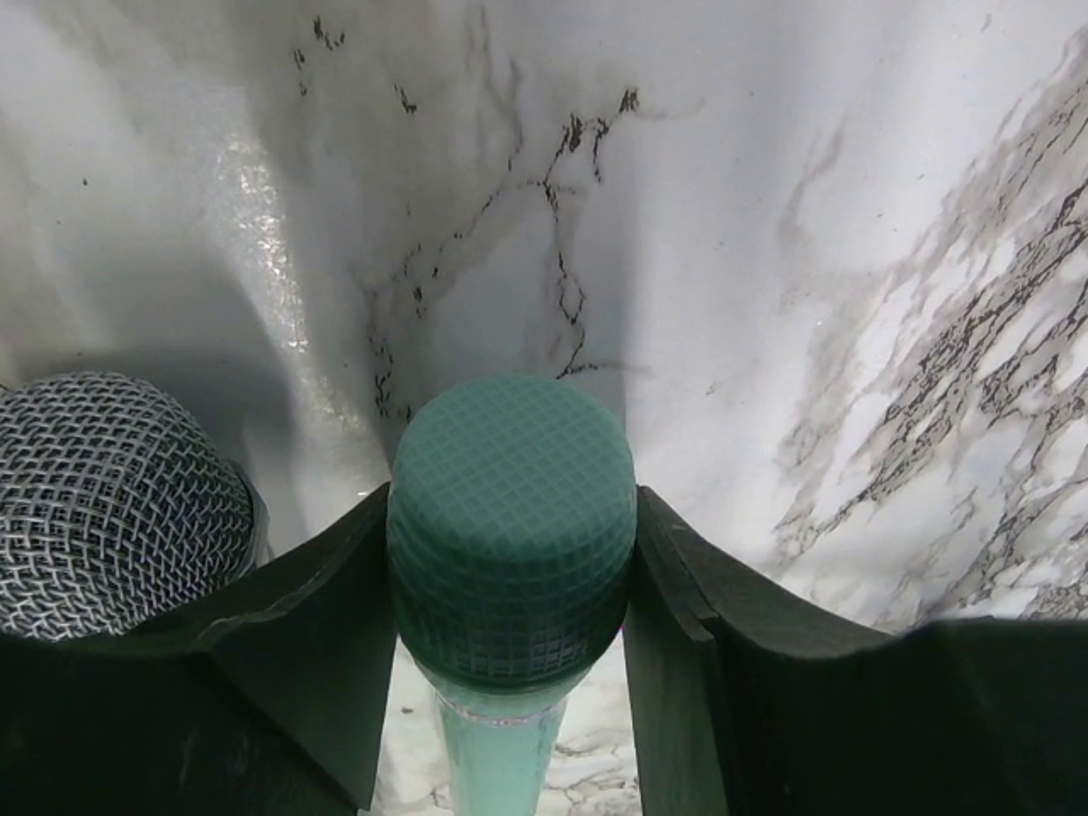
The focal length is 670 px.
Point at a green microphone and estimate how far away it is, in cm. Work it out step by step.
Position in the image: (512, 497)
Opposite edges: (393, 595), (626, 595)
Apparent size = 626 - 393 = 233 px
Physical size ~ 4.0 cm
Depth = focal length * physical size / apparent size = 670 * 4.0 / 233 = 11.5 cm
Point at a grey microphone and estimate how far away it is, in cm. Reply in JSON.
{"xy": [126, 519], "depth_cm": 9.8}
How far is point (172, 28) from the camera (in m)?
0.090
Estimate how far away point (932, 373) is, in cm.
15.7
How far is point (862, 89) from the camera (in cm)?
11.0
